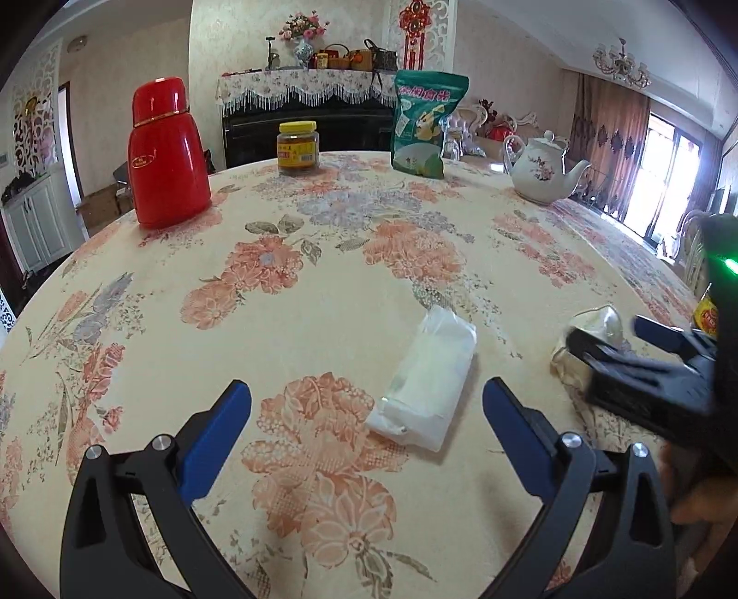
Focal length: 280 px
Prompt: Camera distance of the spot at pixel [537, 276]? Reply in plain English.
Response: About 289mm from the camera.

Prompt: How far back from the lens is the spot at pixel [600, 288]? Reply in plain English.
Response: The spot at pixel [600, 288] sits about 284mm away.

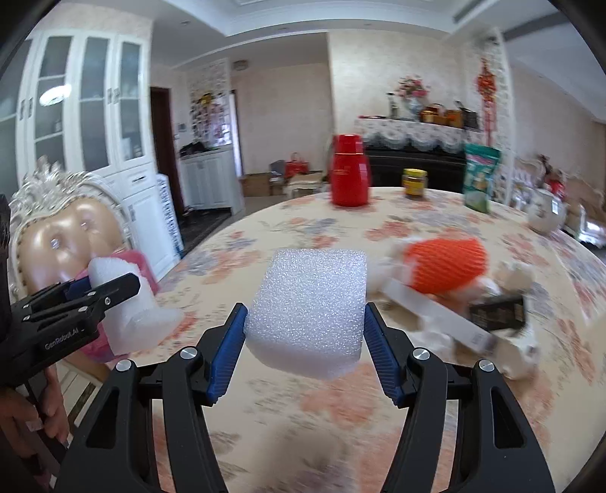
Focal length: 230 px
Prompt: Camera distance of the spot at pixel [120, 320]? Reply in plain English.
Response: About 137mm from the camera.

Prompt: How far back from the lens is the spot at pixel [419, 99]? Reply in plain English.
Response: The spot at pixel [419, 99] sits about 2072mm away.

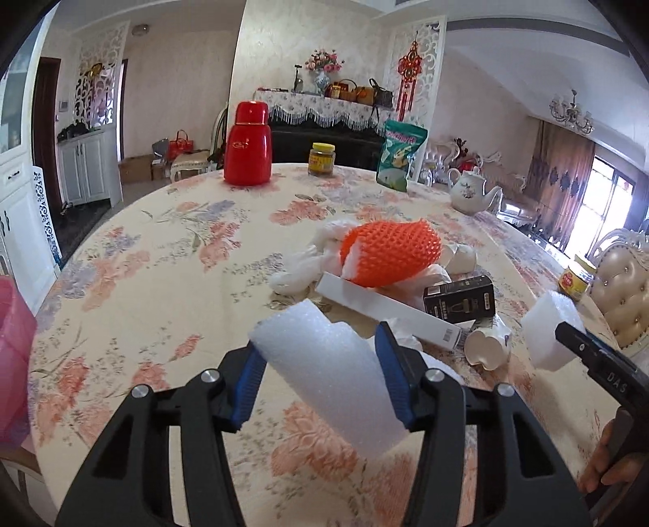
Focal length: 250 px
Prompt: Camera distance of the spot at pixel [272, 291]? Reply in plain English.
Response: About 295mm from the camera.

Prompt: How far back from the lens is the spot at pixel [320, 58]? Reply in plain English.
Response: The spot at pixel [320, 58] sits about 1929mm away.

